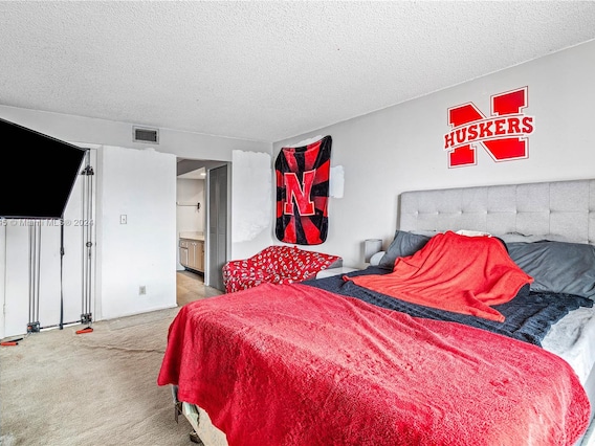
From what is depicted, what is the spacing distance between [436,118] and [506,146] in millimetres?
681

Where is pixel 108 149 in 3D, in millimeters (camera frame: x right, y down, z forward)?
(-2263, -884, 3752)

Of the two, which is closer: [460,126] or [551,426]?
[551,426]

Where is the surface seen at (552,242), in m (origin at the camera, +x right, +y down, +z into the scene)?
(1.68, 0.13, 2.10)

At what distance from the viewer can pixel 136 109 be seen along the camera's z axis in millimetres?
3448

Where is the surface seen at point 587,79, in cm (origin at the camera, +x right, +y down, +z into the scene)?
(195, -97, 214)

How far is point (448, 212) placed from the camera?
9.21 ft

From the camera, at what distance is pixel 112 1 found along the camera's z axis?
1706 millimetres

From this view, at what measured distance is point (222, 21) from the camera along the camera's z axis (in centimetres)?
190

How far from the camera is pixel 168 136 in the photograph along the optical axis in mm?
4247

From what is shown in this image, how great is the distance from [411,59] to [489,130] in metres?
0.90

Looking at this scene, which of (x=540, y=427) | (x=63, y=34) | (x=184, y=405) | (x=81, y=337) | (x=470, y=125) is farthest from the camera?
(x=81, y=337)

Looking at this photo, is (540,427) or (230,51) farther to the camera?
(230,51)

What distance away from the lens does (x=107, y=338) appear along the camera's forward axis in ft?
10.5

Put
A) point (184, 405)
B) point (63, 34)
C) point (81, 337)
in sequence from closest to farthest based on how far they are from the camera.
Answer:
point (184, 405) → point (63, 34) → point (81, 337)

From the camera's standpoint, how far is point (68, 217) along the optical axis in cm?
369

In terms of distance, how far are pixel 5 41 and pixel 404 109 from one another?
324 cm

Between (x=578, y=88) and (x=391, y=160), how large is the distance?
154 centimetres

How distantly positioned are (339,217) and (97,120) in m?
3.15

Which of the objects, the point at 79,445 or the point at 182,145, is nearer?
the point at 79,445

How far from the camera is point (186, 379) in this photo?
5.08 ft

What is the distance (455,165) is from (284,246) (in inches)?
105

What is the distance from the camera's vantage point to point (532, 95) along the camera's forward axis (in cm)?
238
